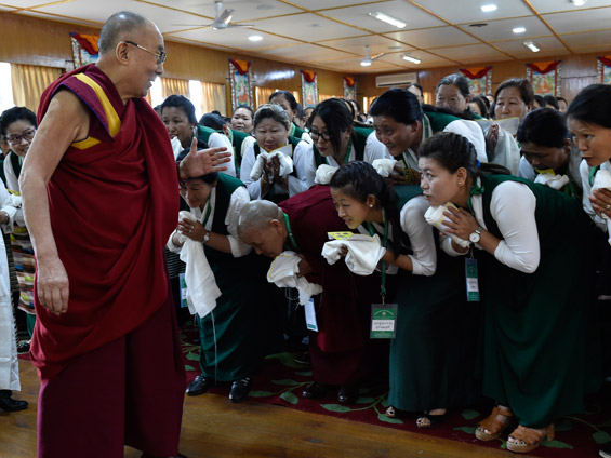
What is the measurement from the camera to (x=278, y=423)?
227 cm

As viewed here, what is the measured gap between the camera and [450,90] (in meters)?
3.51

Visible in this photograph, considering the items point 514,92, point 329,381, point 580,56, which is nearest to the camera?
point 329,381

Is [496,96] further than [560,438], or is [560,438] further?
[496,96]

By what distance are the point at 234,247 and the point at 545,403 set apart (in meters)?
1.40

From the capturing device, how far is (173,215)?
1.84m

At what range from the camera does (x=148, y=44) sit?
5.50 ft

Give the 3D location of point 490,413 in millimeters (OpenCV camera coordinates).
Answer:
(753, 752, 2286)

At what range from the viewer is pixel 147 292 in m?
1.74

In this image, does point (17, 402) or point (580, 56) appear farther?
point (580, 56)

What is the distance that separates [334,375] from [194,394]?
0.69 meters

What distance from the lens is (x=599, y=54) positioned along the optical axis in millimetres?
12420

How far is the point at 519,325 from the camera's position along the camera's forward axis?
6.73 ft

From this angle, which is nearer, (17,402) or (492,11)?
(17,402)

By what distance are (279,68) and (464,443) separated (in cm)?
1093

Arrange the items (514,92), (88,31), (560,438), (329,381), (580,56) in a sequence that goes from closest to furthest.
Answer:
(560,438) < (329,381) < (514,92) < (88,31) < (580,56)

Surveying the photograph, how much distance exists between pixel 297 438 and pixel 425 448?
1.58ft

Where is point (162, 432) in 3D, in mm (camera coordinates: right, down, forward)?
(-470, 671, 1800)

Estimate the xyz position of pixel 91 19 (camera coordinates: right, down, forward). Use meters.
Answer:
(-2.85, -2.79, 7.25)

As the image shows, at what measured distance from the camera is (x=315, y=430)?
7.22ft

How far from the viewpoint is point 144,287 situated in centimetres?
173

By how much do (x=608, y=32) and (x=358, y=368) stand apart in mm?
10026

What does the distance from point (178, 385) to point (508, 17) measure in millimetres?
8289
